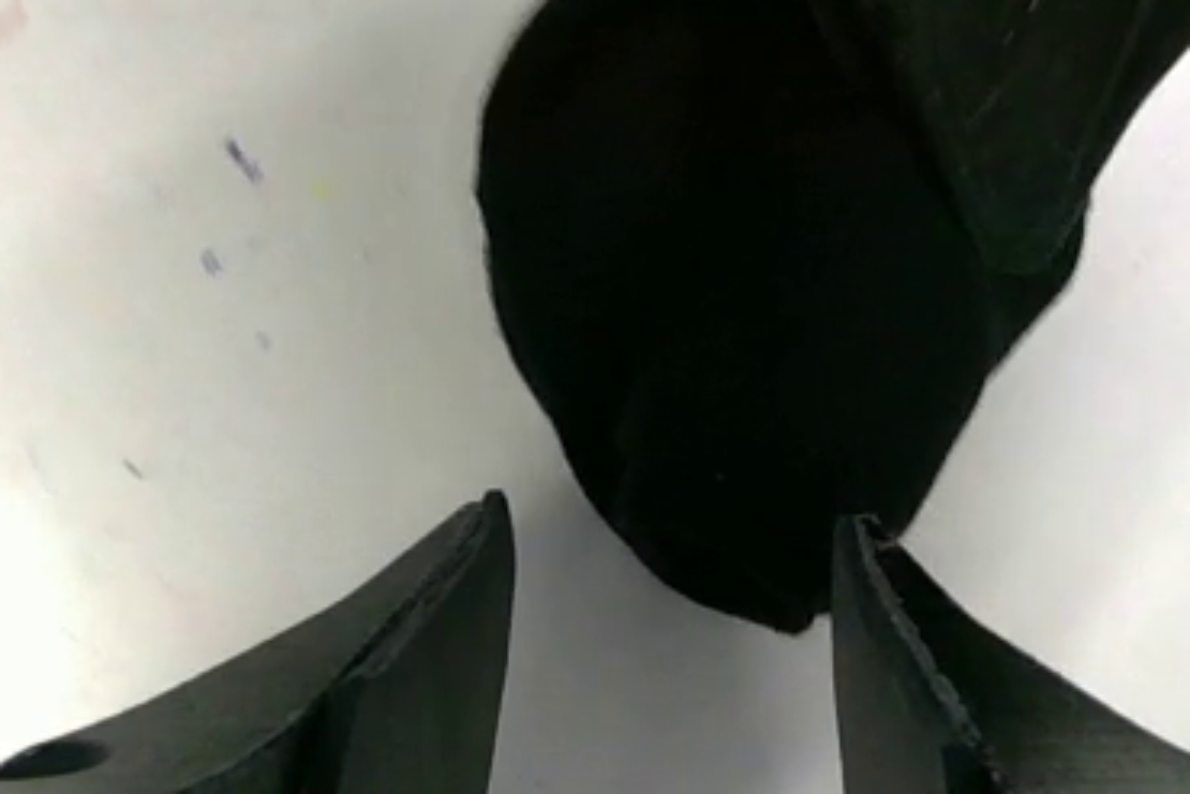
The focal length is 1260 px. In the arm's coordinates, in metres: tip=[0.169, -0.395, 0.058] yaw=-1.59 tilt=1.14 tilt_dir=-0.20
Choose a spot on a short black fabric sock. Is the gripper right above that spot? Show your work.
Short black fabric sock: pixel (760, 326)
Going straight down, the gripper lands at: (576, 569)
Offset right in the picture ≈ 0.020 m
Offset up in the picture ≈ 0.034 m
Picture right, in the arm's axes = (cos(yaw), sin(yaw)) = (cos(-1.59), sin(-1.59)) = (-0.019, -1.000)
Picture up, in the arm's axes = (-sin(yaw), cos(yaw)) = (1.000, -0.019)
Move = offset right × picture right + offset up × picture up = 0.020 × (-0.019, -1.000) + 0.034 × (1.000, -0.019) = (0.034, -0.021) m
Target = tip + move = (0.169, -0.395) + (0.034, -0.021) = (0.203, -0.416) m
Distance to move = √(0.034² + (-0.021)²) = 0.040 m
Lined up (within 0.02 m)? 0.040 ≥ 0.02, so no
